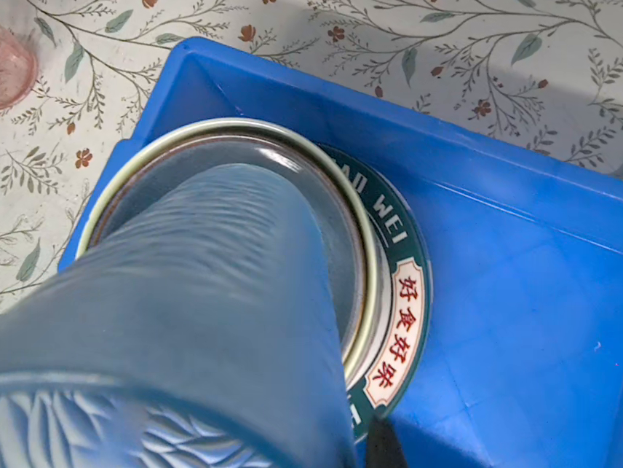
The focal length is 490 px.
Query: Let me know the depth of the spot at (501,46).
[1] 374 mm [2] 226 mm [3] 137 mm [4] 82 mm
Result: [1] 374 mm
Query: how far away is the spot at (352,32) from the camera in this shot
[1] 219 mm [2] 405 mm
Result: [2] 405 mm
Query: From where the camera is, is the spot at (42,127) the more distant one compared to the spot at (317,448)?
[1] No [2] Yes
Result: [2] Yes
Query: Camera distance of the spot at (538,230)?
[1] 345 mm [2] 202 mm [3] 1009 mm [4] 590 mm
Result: [1] 345 mm
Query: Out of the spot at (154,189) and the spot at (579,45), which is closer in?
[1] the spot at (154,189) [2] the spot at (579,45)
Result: [1] the spot at (154,189)
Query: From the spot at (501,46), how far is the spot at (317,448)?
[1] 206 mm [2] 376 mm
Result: [2] 376 mm
